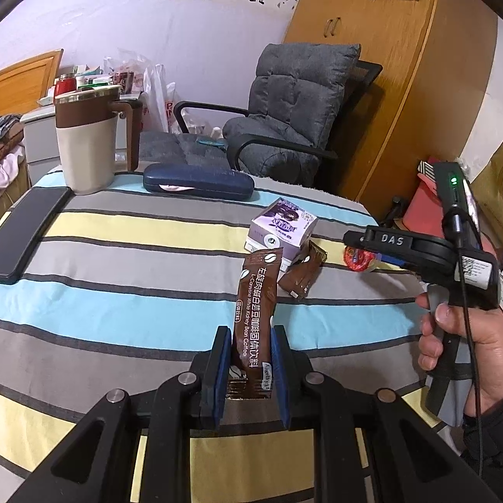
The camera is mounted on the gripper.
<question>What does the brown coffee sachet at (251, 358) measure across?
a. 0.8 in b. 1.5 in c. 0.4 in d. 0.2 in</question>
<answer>a</answer>
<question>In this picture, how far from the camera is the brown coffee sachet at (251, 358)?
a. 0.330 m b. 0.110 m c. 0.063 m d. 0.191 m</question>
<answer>b</answer>
